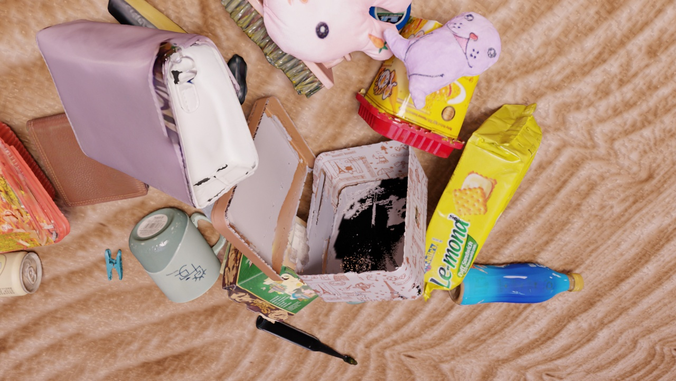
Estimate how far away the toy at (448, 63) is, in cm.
46.4
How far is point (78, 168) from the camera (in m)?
0.561
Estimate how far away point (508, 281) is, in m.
0.746
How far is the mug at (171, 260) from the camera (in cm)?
64.6
